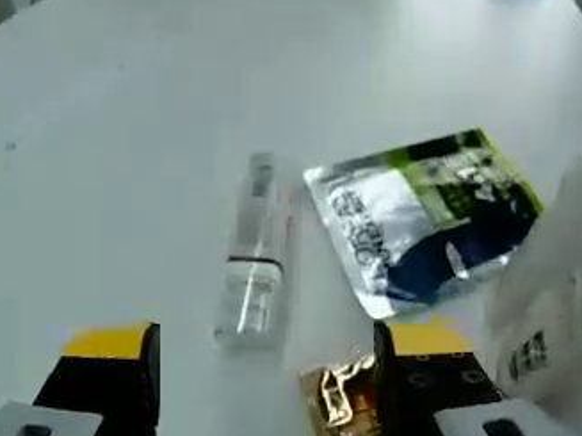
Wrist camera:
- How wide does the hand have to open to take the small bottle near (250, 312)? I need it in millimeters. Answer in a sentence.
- The real width of the small bottle near (250, 312) is roughly 30 mm.
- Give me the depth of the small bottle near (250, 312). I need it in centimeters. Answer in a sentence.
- From where the picture was taken, the small bottle near (250, 312) is about 17.4 cm away.
